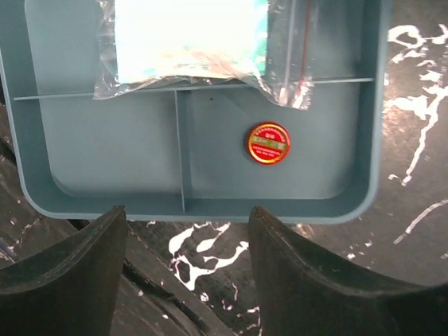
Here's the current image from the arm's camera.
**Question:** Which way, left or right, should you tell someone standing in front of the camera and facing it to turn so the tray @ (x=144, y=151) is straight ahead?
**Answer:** right

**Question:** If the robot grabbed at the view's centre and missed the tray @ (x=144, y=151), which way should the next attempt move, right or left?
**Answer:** left

